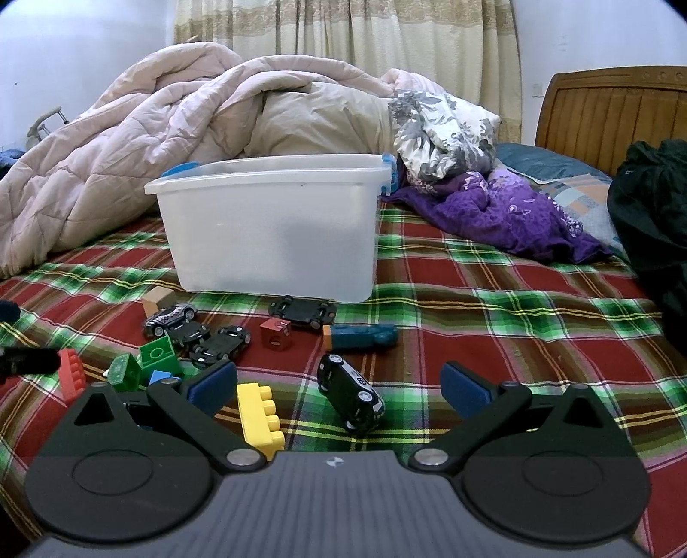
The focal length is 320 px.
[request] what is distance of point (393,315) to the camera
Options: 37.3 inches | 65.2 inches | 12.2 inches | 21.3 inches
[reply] 12.2 inches
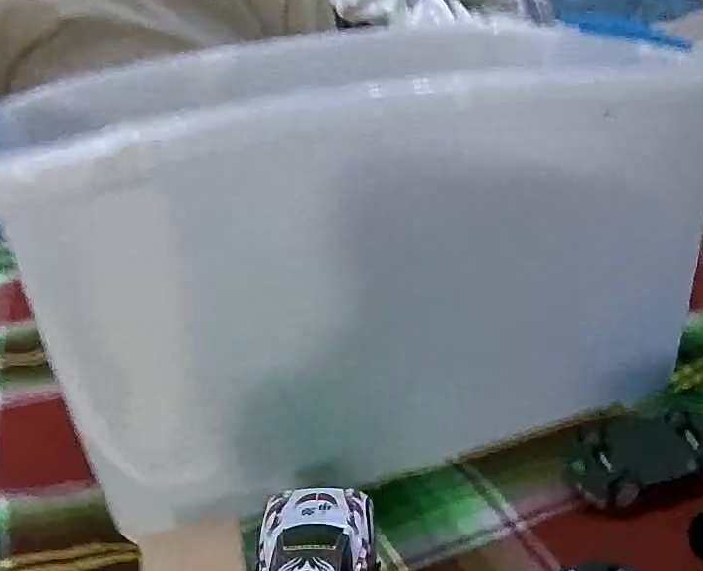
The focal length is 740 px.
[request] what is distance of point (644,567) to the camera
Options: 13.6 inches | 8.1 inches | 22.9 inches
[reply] 8.1 inches
